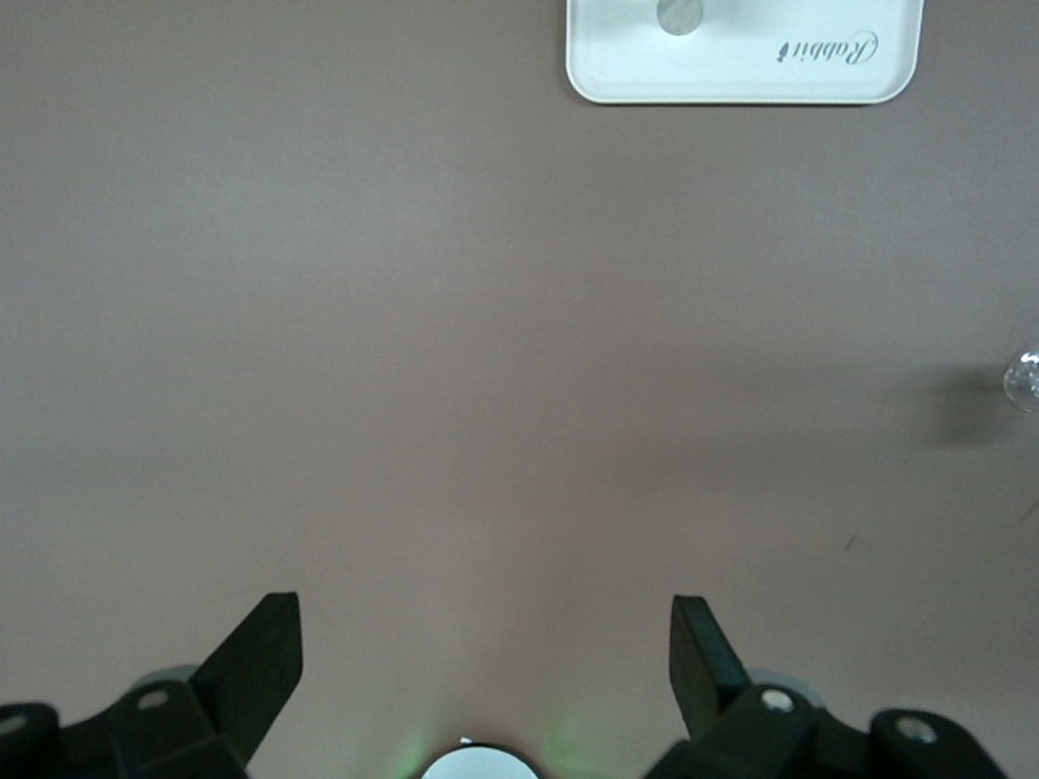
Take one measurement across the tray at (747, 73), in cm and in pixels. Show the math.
Real size ≈ 31.3 cm
Edges: (565, 52), (918, 52)
Size in pixels = 918 - 565 = 353 px
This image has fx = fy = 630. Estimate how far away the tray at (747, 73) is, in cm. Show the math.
Distance from the camera = focal length * real size / size in pixels = 630 * 31.3 / 353 = 55.9 cm
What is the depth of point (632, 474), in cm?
63.7
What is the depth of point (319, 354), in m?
0.623
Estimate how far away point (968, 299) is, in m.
0.596
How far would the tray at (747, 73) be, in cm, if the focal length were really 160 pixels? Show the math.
Distance from the camera = focal length * real size / size in pixels = 160 * 31.3 / 353 = 14.2 cm
